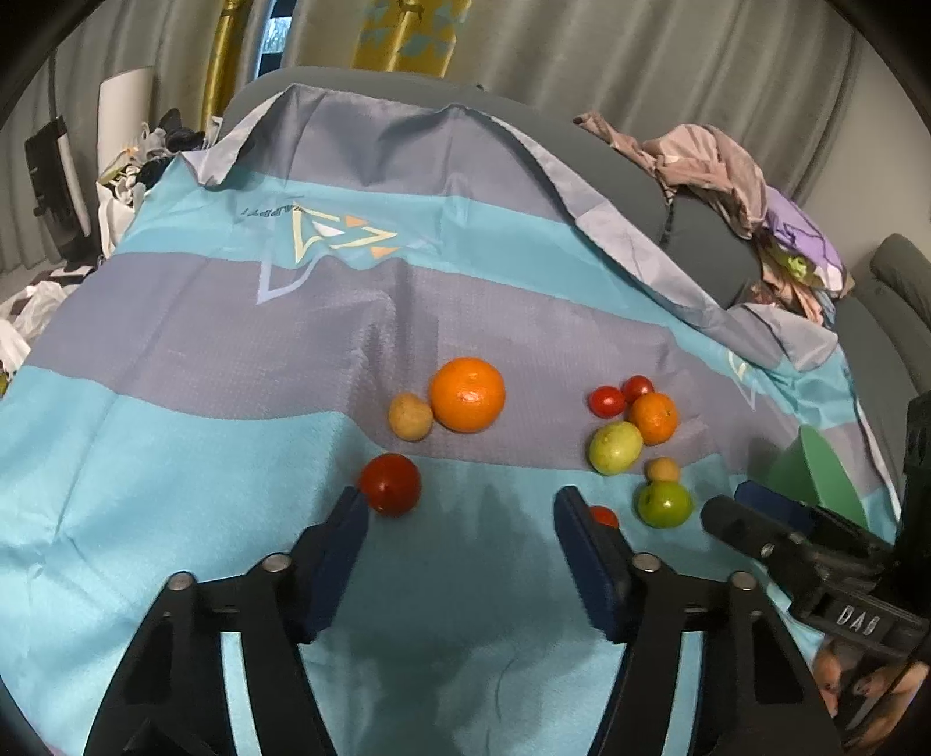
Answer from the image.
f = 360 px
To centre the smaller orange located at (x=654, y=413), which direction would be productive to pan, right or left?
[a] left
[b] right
b

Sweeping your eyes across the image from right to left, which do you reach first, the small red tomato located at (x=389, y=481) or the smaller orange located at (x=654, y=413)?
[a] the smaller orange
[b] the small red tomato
a

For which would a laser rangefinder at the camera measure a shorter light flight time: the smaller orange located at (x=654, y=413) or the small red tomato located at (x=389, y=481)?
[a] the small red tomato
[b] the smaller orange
a

